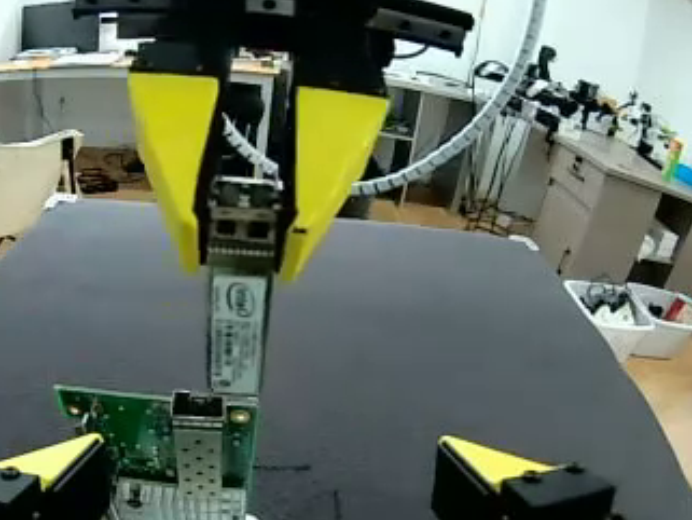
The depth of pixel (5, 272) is 37 centimetres.
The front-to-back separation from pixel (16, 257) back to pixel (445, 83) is 208 centimetres.
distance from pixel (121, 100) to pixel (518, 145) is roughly 241 centimetres
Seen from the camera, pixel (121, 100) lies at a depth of 255 centimetres.
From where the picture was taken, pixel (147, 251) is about 45 centimetres away.
